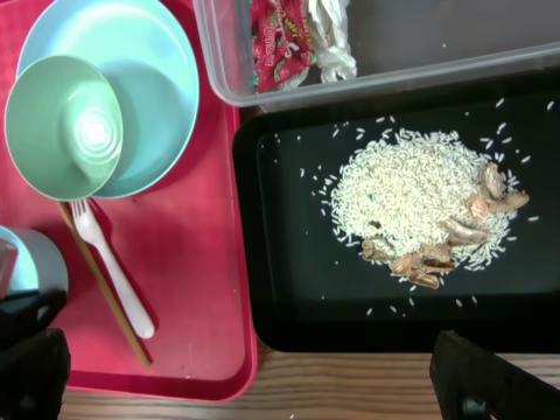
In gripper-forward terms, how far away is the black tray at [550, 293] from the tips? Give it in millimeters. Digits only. 157
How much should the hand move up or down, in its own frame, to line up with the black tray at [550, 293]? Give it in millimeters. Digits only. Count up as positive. -101
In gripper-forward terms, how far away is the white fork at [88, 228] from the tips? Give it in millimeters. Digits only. 250
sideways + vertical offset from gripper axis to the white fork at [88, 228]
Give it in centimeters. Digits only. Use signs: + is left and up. (15.7, -9.6)
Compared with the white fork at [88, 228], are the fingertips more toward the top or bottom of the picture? bottom
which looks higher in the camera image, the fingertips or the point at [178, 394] the fingertips
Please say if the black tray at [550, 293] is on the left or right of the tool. right
